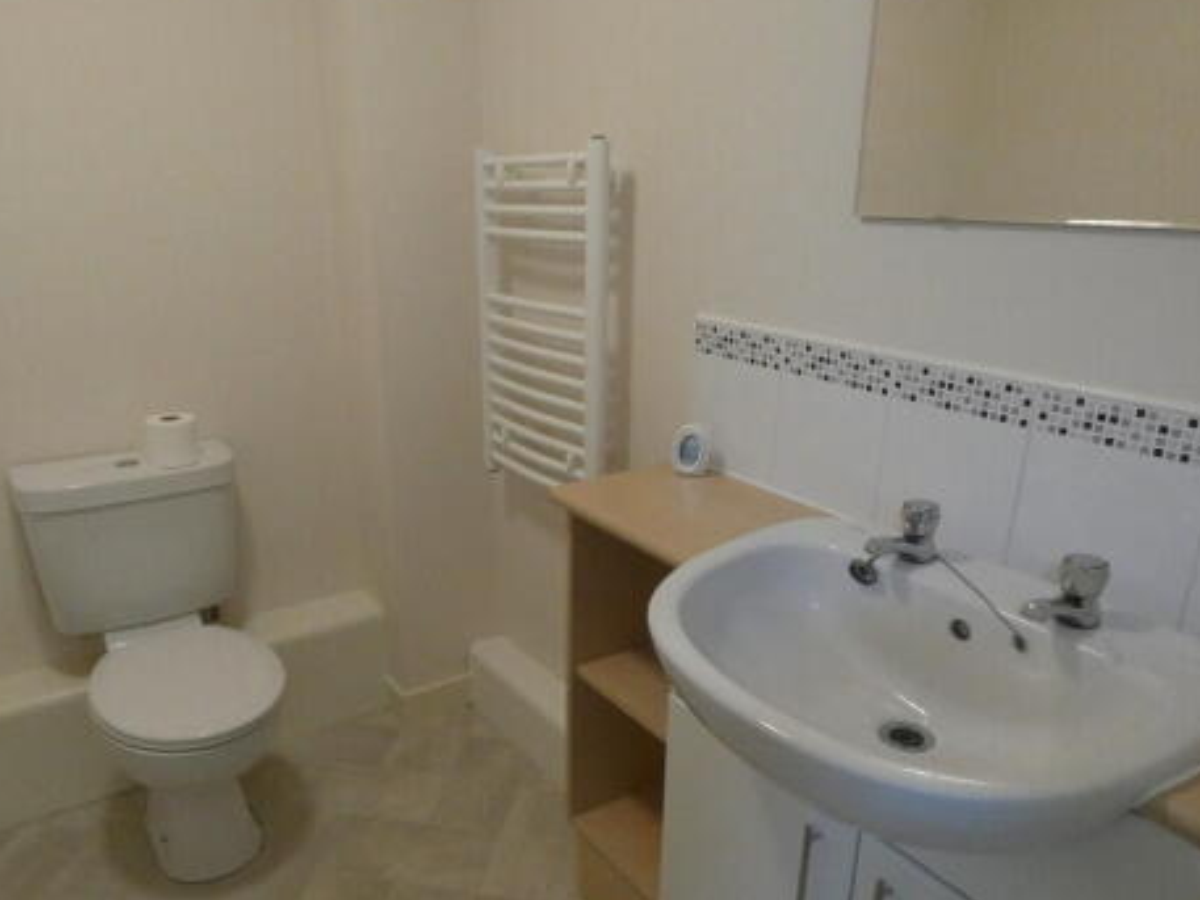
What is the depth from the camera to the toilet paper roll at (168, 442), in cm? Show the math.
Edges: (143, 440), (200, 440)
Real size across the line of sight: about 13.0 cm
Apparent size = 200 - 143 = 57 px
Focal length: about 880 px
Depth = focal length * real size / apparent size = 880 * 13.0 / 57 = 200.7 cm
